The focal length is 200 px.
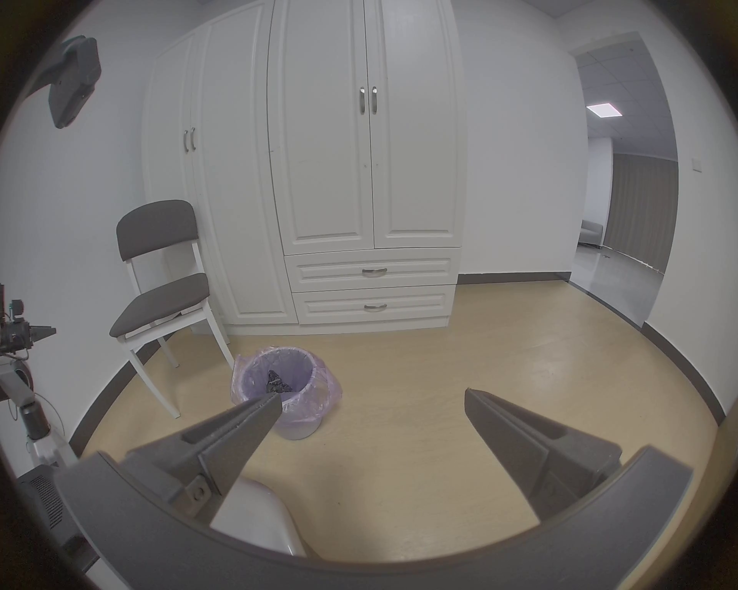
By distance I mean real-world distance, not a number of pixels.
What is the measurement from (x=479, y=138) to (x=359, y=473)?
1.869 m

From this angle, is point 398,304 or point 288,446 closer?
point 288,446

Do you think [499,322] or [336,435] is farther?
[499,322]

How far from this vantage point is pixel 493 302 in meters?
1.276

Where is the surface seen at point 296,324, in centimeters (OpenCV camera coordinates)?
(-38.4, 14.9, 100.8)

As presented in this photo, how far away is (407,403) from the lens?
658 millimetres

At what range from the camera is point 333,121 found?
1.954 ft

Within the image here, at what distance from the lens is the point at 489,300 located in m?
1.308

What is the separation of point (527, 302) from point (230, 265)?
189.8 centimetres

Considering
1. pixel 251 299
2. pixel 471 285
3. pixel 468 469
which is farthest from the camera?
pixel 471 285

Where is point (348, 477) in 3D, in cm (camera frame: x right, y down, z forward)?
(-5.9, 51.1, 43.7)

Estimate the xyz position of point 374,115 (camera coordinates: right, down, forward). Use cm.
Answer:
(2.1, -67.7, 59.1)

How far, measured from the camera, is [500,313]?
3.753 feet

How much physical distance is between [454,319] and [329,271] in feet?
2.519

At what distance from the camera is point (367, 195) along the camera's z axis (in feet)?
2.419

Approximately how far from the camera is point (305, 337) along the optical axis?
1.028m

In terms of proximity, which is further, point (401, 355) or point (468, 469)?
point (401, 355)

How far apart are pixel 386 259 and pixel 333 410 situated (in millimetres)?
639

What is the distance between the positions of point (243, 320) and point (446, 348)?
3.521ft

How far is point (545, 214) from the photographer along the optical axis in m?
1.275

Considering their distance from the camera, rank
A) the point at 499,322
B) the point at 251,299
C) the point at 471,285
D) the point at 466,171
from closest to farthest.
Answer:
the point at 466,171 < the point at 251,299 < the point at 499,322 < the point at 471,285

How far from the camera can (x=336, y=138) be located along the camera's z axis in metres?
0.628

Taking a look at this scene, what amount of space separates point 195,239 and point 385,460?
1155 mm
